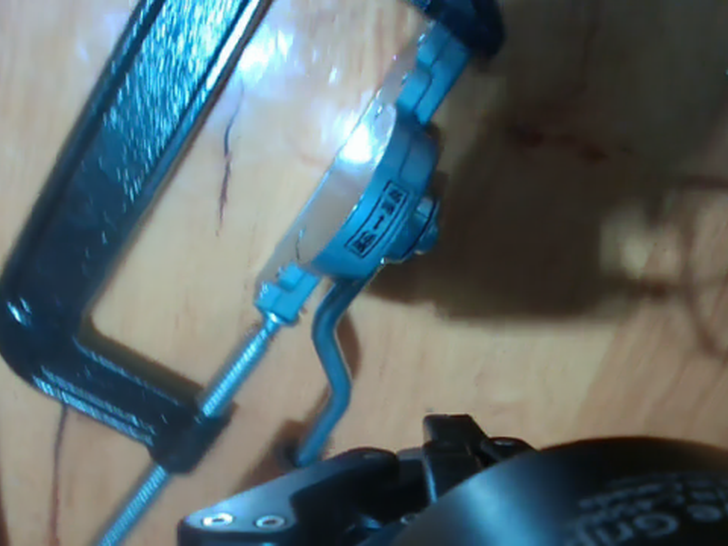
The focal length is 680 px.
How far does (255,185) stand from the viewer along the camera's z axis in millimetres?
330

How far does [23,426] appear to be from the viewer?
36.4 centimetres

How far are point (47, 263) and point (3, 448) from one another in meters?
0.12

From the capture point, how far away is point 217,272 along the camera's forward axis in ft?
1.12

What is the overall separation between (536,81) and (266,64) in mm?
125

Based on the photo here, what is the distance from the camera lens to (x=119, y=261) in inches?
13.17

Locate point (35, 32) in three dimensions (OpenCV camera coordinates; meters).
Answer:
(-0.146, -0.107, 0.301)

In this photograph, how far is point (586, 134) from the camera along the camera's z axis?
0.34 meters

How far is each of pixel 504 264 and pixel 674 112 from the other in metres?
0.11

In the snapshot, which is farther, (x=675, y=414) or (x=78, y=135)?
(x=675, y=414)

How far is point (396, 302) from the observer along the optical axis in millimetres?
356

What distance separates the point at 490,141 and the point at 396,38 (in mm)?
66

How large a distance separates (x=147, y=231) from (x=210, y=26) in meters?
0.10

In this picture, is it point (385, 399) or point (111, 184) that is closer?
point (111, 184)

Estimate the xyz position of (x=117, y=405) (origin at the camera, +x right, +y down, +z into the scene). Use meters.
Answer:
(-0.126, 0.068, 0.346)

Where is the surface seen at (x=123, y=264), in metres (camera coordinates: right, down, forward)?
(-0.120, -0.004, 0.338)

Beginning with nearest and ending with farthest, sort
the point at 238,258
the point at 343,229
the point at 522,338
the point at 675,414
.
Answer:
the point at 343,229 → the point at 238,258 → the point at 522,338 → the point at 675,414

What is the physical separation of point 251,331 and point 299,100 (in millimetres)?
116

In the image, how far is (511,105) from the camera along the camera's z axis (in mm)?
327

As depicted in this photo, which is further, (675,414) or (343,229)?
(675,414)

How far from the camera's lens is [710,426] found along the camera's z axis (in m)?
0.40

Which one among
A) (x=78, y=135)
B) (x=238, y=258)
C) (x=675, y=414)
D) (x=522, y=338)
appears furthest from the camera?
(x=675, y=414)

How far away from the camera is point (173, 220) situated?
13.07 inches
